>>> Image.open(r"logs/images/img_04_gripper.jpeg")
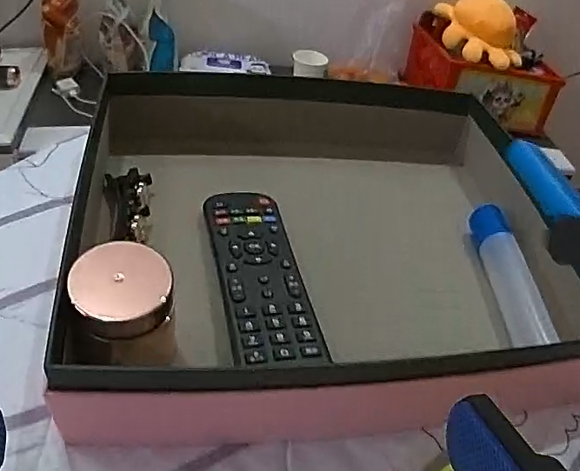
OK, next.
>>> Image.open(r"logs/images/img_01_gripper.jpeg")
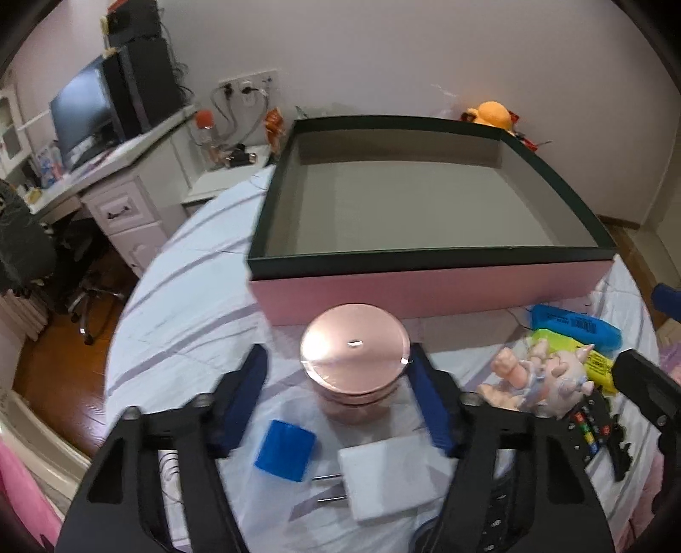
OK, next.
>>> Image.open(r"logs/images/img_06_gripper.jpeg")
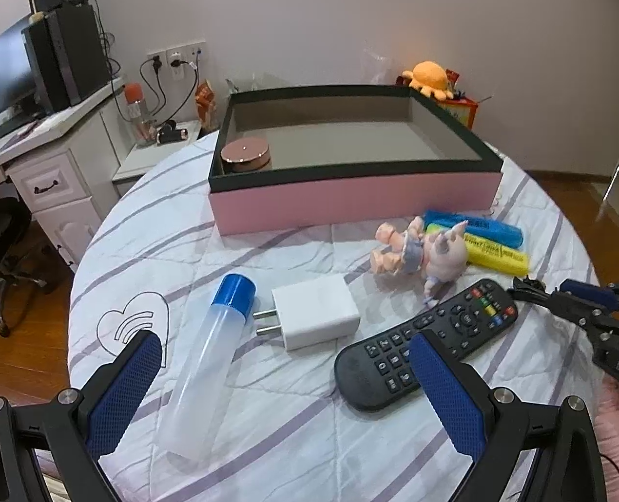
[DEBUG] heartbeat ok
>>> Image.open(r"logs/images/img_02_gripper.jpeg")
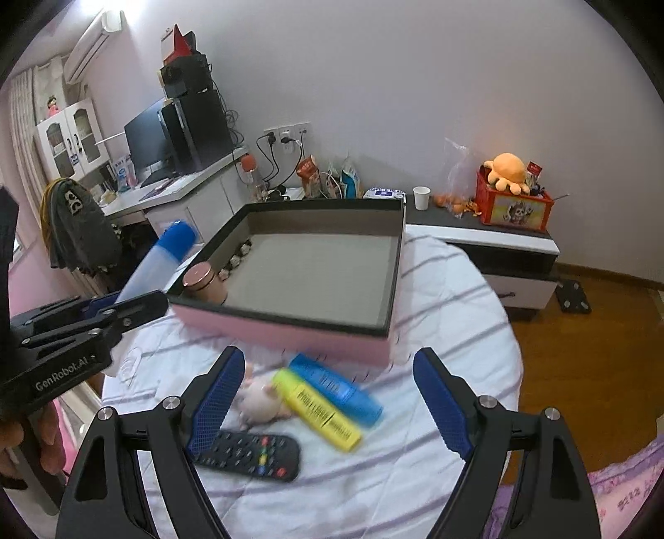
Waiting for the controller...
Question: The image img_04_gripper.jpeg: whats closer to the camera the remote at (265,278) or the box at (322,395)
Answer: the box

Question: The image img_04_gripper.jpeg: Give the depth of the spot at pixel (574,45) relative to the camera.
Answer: approx. 1.282 meters

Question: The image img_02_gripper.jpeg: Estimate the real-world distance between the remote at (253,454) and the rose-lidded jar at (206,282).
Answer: approx. 0.216 meters

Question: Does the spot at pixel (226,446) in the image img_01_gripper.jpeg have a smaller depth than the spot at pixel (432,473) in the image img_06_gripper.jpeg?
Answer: yes

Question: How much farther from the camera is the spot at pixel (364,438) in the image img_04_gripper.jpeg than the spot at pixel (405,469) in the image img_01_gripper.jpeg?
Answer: 0.144 meters

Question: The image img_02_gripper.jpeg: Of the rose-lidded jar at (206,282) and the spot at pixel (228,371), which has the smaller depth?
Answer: the spot at pixel (228,371)

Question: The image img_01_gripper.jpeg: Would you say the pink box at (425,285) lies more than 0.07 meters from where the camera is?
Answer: yes

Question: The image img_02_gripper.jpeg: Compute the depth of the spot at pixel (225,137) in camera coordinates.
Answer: approx. 1.038 meters

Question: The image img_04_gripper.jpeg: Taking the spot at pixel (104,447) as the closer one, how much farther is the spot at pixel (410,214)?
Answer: approx. 0.151 meters

